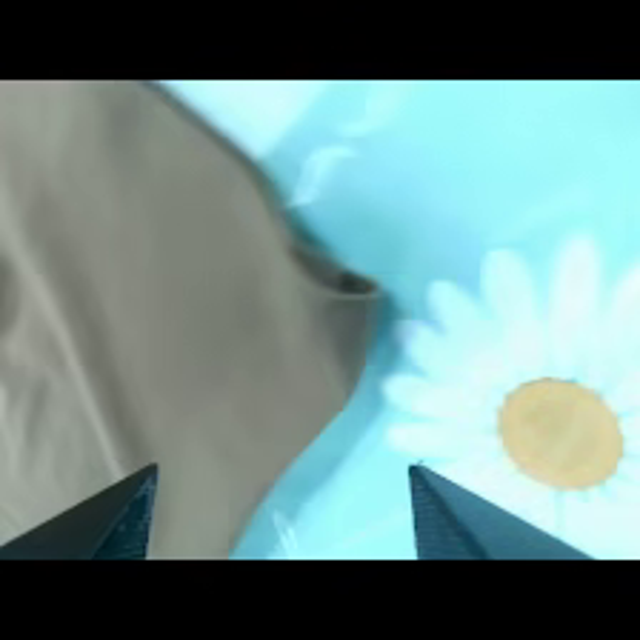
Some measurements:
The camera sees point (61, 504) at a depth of 434 mm.
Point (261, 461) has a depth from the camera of 309 mm.
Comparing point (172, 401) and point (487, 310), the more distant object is point (172, 401).
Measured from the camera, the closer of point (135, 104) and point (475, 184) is point (475, 184).
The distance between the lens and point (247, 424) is 306 mm.
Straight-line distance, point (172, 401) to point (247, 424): 48 mm.
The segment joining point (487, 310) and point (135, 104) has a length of 170 mm.
